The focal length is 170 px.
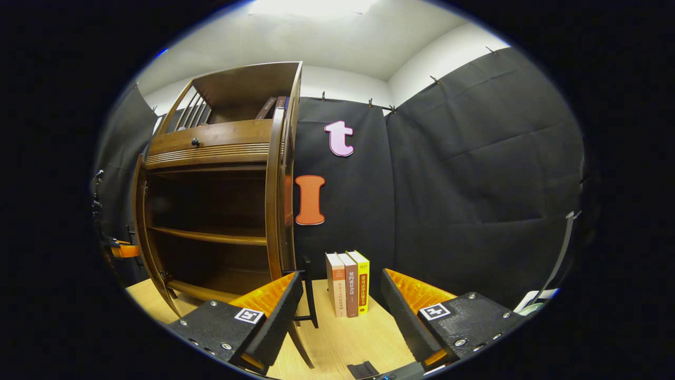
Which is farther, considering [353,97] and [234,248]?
[353,97]

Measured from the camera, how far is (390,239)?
1.039 meters

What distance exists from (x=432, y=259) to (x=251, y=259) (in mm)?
965

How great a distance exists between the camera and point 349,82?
184.1 centimetres

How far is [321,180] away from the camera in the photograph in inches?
38.51

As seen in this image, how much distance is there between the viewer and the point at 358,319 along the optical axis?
45.8 cm

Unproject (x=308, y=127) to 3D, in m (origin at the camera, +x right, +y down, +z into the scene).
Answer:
(-0.199, -0.485, 1.004)

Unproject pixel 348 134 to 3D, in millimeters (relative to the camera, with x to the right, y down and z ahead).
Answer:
(66, -453, 1076)

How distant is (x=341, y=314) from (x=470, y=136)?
105.5 cm

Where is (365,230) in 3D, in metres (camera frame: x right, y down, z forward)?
(0.166, 0.265, 1.012)

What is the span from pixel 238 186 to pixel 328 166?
0.537 meters

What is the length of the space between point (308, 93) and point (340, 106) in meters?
0.903

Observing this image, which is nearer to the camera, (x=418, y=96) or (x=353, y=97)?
(x=418, y=96)

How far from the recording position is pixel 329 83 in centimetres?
176.0

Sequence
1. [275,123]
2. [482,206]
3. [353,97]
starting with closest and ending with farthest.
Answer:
[275,123] → [482,206] → [353,97]

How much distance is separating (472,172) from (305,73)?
2.352m

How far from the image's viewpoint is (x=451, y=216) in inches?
27.27

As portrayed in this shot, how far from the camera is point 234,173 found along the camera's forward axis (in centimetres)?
46.6

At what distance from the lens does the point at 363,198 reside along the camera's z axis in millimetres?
1035

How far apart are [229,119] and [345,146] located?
2.519 ft

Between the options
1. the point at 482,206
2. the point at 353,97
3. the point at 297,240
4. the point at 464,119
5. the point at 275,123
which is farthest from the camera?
the point at 353,97

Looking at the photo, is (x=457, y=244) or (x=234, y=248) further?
(x=234, y=248)

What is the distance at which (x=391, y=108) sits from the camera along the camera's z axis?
1253 mm
